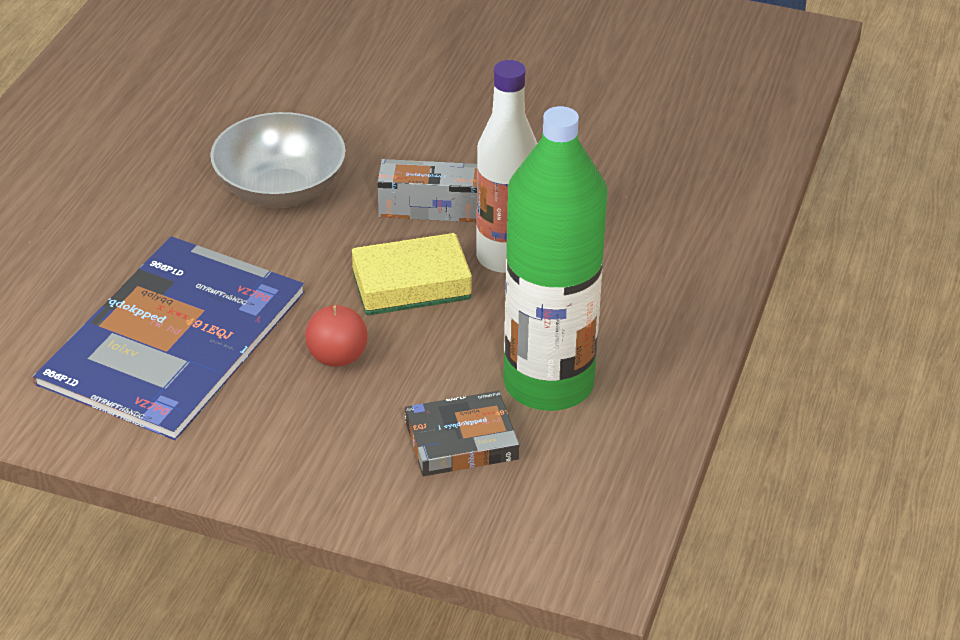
Measured in 3D, the distance from the bottle seen at (554, 269) to the sponge seen at (411, 274) is 0.25 meters.
The image puts the bottle seen at (554, 269) at a depth of 1.72 meters.
Along the viewing axis, the surface at (913, 445) lies beyond the sponge seen at (411, 274) by 0.99 meters.
